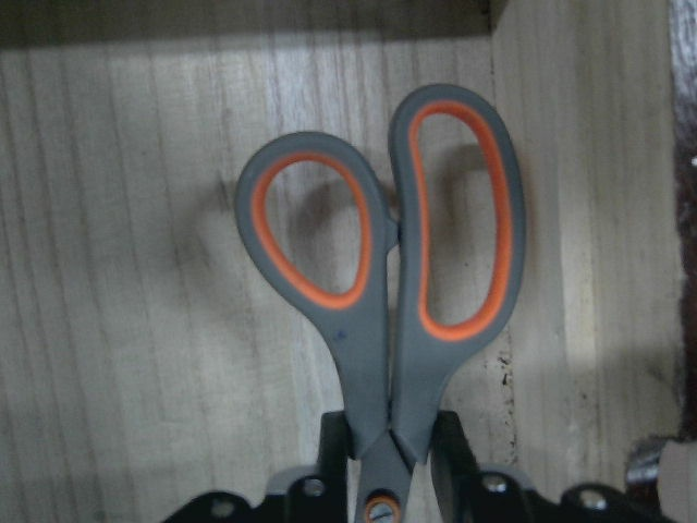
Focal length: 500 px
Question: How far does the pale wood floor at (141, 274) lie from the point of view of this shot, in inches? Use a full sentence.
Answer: In camera coordinates, the pale wood floor at (141, 274) has a depth of 6.4 in.

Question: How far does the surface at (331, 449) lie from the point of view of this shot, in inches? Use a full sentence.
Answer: In camera coordinates, the surface at (331, 449) has a depth of 5.2 in.

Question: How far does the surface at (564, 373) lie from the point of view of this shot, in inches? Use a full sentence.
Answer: In camera coordinates, the surface at (564, 373) has a depth of 5.7 in.

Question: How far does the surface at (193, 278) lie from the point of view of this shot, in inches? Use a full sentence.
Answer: In camera coordinates, the surface at (193, 278) has a depth of 6.5 in.

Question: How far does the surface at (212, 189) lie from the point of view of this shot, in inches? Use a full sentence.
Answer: In camera coordinates, the surface at (212, 189) has a depth of 6.4 in.

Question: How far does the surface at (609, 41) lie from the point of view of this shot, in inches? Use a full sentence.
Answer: In camera coordinates, the surface at (609, 41) has a depth of 4.7 in.

